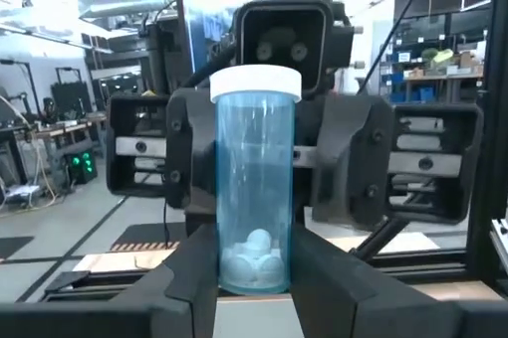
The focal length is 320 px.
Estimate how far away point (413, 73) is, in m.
5.273
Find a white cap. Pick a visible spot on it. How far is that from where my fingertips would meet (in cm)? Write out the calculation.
Where the fingertips would meet: at (253, 238), depth ≈ 11.0 cm
White cap: at (248, 78), depth ≈ 8.8 cm
Forward = object depth - fingertip depth = 8.8 - 11.0 = -2.2 cm
Right of the fingertips ≈ -0.3 cm
Down from the fingertips ≈ -4.7 cm
Total distance = √(forward² + right² + down²) = √((-2.2)² + (-0.3)² + (-4.7)²) = 5.2 cm
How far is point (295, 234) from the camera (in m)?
0.095
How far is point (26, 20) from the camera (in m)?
4.848
